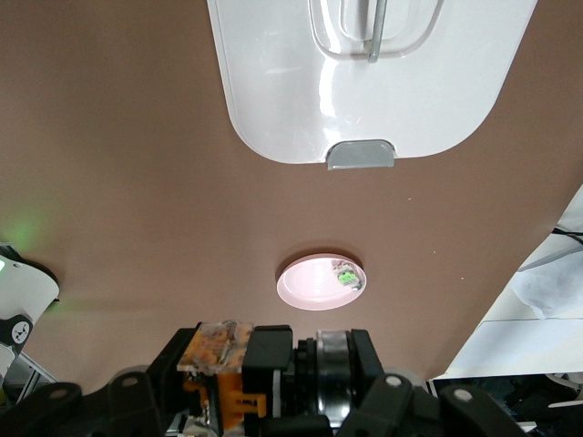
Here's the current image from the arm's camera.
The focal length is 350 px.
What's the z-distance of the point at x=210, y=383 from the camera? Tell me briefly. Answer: Around 0.124 metres.
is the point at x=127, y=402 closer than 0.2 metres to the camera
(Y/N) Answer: Y.
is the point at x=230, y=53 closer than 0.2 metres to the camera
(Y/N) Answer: N.
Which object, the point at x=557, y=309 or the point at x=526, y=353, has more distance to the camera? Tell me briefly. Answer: Probably the point at x=526, y=353.
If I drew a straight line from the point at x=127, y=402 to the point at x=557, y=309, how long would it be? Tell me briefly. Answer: ~1.077 metres
